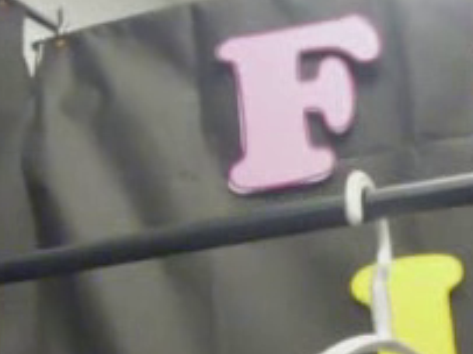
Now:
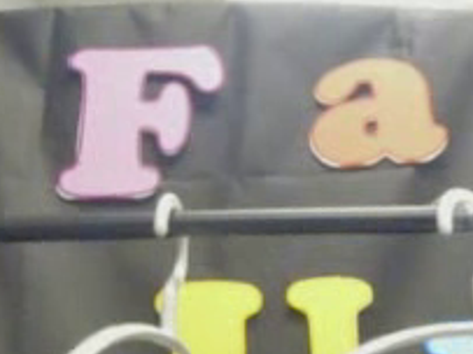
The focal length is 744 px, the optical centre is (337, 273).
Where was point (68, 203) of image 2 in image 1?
[245, 198]
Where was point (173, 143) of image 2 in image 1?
[341, 120]
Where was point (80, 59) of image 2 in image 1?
[227, 49]
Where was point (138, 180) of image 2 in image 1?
[313, 163]
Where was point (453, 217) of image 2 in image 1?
out of view
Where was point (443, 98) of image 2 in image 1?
out of view
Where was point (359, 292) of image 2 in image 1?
out of view
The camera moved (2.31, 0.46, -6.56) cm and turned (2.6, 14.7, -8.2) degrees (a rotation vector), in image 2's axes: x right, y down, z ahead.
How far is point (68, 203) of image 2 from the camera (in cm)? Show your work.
In image 1: (245, 198)
Lens distortion: too large to triangulate
Depth by eye ≈ 120.3 cm
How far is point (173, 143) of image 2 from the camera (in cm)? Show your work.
In image 1: (341, 120)
Lens distortion: too large to triangulate
Depth by eye ≈ 123.7 cm
